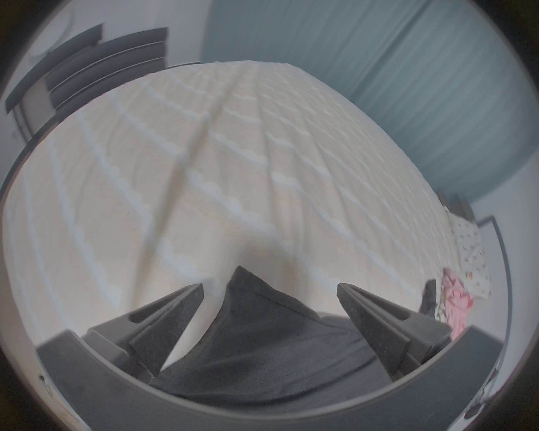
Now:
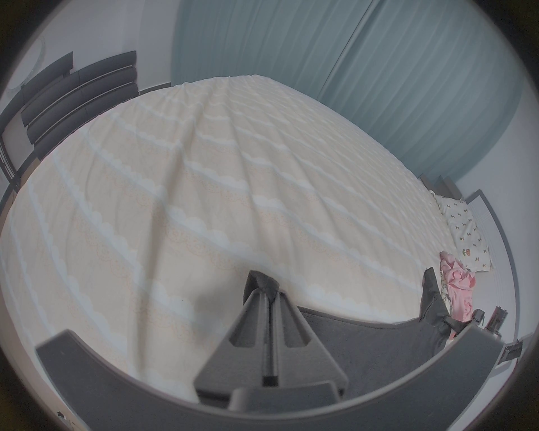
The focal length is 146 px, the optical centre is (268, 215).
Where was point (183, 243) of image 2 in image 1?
[198, 204]
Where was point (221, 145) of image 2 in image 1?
[246, 121]
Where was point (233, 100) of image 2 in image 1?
[261, 84]
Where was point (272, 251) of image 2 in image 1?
[283, 226]
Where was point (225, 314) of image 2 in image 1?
[227, 279]
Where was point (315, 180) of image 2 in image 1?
[333, 169]
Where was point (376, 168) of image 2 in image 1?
[395, 172]
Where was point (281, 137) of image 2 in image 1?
[305, 124]
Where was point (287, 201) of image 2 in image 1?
[303, 183]
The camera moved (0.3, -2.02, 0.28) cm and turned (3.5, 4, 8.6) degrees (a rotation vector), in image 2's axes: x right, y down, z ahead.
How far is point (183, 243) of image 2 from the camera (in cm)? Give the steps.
Match in image 1: (198, 204)
Lens distortion: too large to triangulate
Estimated depth ~ 13.7 cm
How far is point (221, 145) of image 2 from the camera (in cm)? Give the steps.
Match in image 1: (246, 121)
Lens distortion: too large to triangulate
Estimated depth ~ 23.0 cm
